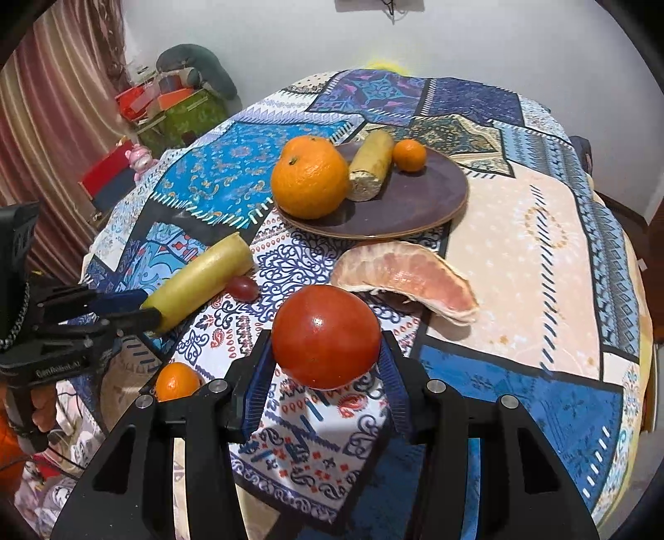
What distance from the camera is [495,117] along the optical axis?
0.326 m

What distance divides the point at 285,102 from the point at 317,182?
0.393 metres

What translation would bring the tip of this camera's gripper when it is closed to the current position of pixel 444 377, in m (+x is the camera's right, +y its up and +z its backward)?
(0.072, -0.025, -0.005)

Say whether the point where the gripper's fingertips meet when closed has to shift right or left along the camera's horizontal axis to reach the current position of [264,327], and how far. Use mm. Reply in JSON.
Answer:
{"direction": "left", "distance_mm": 43}

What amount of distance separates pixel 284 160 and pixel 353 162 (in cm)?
7.3

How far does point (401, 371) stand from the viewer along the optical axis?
8.2 centimetres

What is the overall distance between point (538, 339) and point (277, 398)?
18.6 centimetres

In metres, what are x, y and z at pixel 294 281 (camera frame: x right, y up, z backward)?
(-0.023, -0.005, -0.198)

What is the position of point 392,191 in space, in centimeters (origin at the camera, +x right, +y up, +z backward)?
(6.7, 8.2, -23.8)

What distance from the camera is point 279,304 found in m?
0.188

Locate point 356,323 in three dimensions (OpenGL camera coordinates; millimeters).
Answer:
(12, -19, -98)

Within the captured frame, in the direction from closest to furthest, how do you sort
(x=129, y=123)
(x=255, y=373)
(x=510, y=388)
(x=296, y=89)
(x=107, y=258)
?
(x=255, y=373) < (x=510, y=388) < (x=107, y=258) < (x=296, y=89) < (x=129, y=123)

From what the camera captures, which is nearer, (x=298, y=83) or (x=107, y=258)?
(x=107, y=258)

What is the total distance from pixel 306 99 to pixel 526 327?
51.8 centimetres

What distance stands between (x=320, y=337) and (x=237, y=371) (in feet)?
0.109

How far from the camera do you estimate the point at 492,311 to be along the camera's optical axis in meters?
0.154

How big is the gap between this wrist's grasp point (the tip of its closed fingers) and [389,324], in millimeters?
55

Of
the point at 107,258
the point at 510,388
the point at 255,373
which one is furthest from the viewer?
the point at 107,258

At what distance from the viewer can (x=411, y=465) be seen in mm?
107

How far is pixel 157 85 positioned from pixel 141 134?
0.321 m

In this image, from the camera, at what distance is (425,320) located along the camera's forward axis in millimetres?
160

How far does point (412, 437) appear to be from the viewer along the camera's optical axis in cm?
6.0

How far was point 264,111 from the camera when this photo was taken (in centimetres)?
43.6

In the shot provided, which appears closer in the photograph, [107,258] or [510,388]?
[510,388]

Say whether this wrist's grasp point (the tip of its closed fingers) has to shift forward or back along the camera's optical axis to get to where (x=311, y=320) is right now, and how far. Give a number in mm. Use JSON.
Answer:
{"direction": "back", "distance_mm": 33}

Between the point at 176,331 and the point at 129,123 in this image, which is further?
the point at 129,123

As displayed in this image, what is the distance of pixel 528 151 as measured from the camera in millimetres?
279
